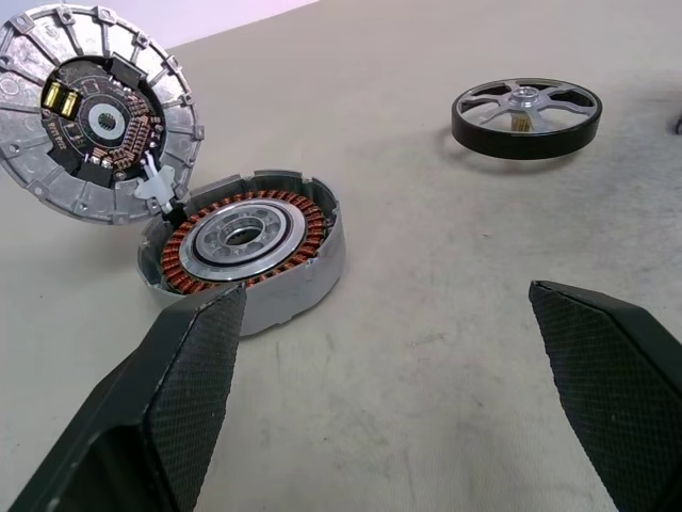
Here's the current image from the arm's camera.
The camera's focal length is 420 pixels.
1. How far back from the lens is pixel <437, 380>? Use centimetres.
13.6 centimetres
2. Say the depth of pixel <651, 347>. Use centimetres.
6.5 centimetres
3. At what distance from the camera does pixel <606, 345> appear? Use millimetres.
73 millimetres
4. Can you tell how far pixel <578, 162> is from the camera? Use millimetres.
225 millimetres
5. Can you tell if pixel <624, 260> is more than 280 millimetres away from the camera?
No
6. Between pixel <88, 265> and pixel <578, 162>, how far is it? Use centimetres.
25.8 centimetres
